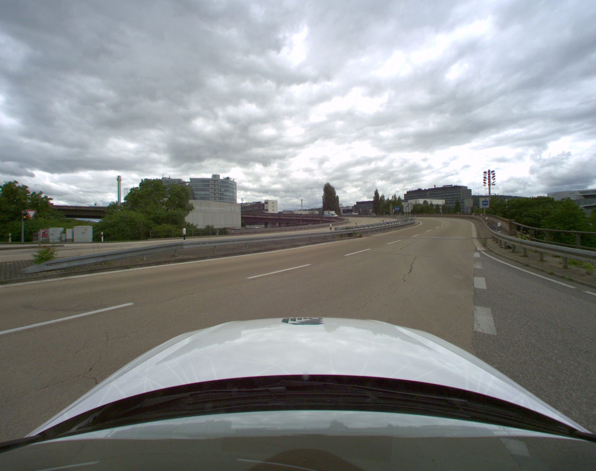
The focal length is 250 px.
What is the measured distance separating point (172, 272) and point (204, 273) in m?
1.05

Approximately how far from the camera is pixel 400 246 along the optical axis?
1517cm

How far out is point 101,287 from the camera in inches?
238

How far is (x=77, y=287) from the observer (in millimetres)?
6025

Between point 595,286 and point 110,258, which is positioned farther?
point 110,258

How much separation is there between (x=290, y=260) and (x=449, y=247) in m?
9.33

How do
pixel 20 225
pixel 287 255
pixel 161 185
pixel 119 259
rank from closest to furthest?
pixel 119 259 → pixel 287 255 → pixel 20 225 → pixel 161 185

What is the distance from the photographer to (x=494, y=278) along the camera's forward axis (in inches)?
269

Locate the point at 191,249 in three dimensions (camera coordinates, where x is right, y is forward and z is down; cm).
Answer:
(-580, 1371, 74)

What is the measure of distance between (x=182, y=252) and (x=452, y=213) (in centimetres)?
6790

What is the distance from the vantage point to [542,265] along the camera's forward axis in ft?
26.9

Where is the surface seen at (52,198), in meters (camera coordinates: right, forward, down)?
(-31.87, 32.50, -4.79)

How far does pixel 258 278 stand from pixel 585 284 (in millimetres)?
8154

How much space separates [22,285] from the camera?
6271 mm

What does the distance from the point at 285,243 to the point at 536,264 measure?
11665mm

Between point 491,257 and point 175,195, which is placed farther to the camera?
point 175,195

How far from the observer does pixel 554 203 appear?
58900 millimetres

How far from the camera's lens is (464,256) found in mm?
10849

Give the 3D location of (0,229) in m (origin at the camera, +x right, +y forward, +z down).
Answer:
(-35.04, 29.76, -0.71)

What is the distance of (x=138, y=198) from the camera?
55622 mm

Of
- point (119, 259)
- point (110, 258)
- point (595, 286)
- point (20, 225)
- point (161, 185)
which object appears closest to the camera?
point (595, 286)

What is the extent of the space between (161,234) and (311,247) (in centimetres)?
2364

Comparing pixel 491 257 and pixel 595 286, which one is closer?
pixel 595 286
